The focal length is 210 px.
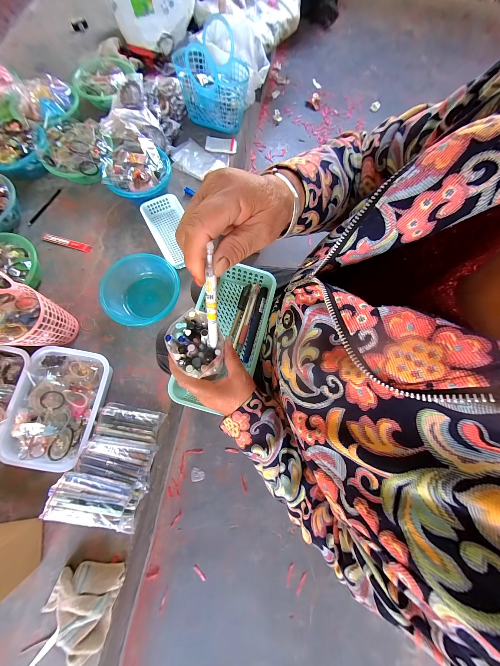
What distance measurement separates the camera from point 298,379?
0.22 m

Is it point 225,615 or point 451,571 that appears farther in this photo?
point 225,615

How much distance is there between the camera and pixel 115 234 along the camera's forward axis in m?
0.76

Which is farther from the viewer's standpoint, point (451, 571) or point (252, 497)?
point (252, 497)

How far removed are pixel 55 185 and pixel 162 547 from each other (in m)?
1.33

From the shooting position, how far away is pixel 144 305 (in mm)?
692

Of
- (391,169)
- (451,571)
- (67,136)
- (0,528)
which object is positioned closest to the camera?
(451,571)

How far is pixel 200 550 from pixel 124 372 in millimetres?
627

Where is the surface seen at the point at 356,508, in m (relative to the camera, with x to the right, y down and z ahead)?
(0.080, 0.132, 0.158)

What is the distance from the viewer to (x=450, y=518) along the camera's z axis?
0.12 metres

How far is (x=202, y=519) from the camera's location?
698 mm

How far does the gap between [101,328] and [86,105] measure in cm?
104.0

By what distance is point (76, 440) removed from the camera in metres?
0.54

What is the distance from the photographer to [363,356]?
0.14 m

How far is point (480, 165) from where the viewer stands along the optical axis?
11.4 centimetres

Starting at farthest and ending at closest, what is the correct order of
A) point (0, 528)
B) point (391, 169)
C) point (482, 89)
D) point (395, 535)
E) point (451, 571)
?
point (0, 528)
point (391, 169)
point (482, 89)
point (395, 535)
point (451, 571)

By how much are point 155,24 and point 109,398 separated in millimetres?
1745

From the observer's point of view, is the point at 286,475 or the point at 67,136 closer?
the point at 286,475

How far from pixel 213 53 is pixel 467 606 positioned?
144.6cm

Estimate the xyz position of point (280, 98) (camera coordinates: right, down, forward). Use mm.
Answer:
(179, -1373, 1235)

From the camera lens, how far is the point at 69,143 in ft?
2.39

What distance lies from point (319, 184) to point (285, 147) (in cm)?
126.3

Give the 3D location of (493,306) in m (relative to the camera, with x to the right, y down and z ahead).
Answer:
(0.142, -0.015, 0.123)
